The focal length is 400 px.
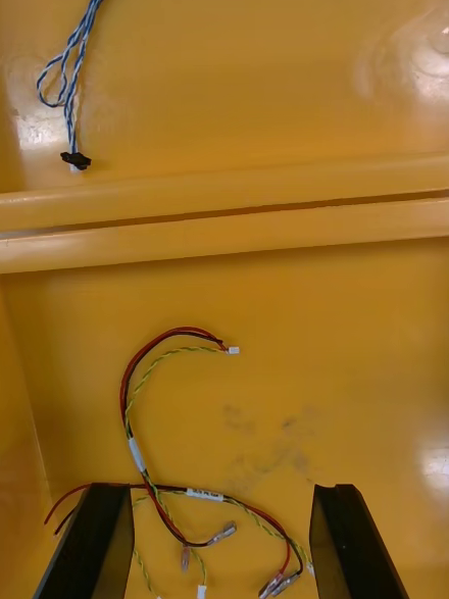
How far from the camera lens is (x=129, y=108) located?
21.0cm

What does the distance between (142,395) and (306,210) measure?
0.153m

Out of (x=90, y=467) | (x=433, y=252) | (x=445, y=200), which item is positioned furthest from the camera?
(x=90, y=467)

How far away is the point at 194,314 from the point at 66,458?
129mm

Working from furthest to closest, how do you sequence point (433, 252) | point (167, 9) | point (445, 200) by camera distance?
point (433, 252), point (167, 9), point (445, 200)

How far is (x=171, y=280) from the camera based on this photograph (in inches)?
9.03

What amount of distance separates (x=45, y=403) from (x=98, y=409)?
3.4cm

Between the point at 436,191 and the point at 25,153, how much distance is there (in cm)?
20.3

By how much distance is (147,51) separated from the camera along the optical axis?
8.00 inches

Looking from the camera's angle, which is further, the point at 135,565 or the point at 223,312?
the point at 135,565

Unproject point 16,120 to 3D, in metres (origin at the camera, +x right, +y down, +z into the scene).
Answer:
(-0.111, -0.096, 0.213)

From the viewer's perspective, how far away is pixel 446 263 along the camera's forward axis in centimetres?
22.2

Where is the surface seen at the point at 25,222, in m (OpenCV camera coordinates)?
(-0.081, -0.031, 0.163)

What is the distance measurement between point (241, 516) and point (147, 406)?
0.098m

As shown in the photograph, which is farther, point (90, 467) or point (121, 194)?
point (90, 467)

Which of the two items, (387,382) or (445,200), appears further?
(387,382)

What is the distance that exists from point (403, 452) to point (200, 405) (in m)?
0.130

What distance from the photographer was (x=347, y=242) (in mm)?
159

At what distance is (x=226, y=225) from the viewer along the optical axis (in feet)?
0.522

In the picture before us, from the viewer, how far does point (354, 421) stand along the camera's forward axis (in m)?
0.245

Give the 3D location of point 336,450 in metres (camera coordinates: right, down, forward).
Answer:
(0.070, 0.094, 0.250)

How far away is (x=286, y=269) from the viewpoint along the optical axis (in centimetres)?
22.6

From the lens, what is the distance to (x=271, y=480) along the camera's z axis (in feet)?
0.840
